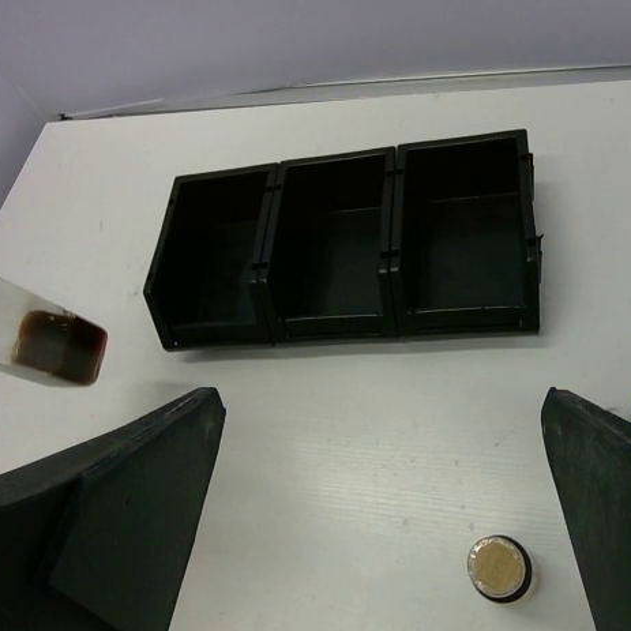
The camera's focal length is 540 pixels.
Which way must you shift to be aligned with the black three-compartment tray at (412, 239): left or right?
right
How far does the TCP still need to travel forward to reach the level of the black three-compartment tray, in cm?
31.2 cm
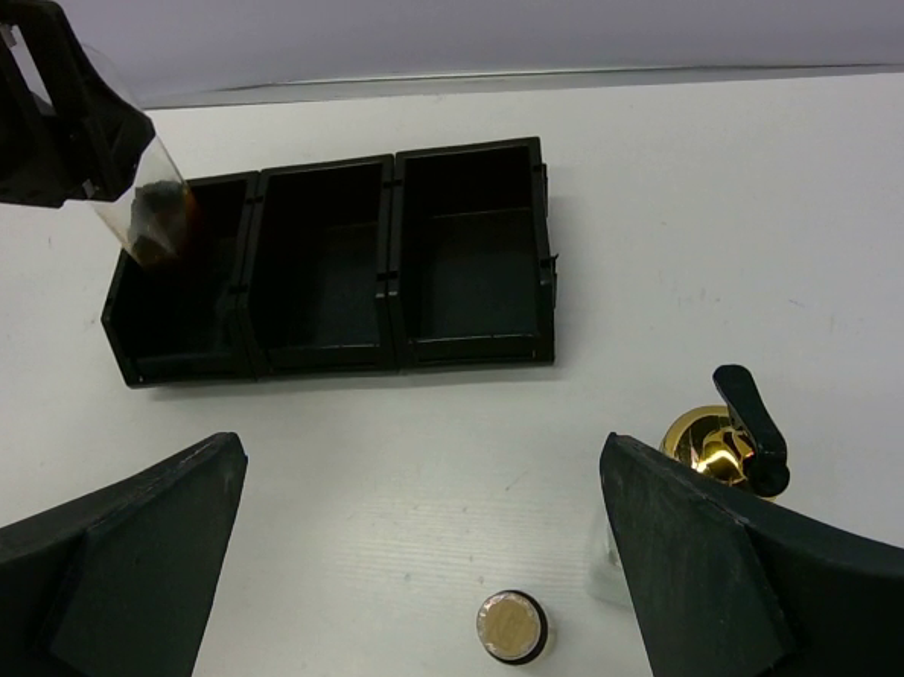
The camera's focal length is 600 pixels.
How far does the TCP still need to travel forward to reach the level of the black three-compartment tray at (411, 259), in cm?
30.7 cm
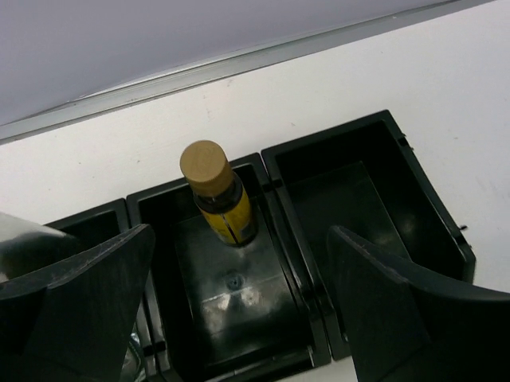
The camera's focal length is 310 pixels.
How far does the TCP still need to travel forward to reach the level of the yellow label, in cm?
6.2 cm
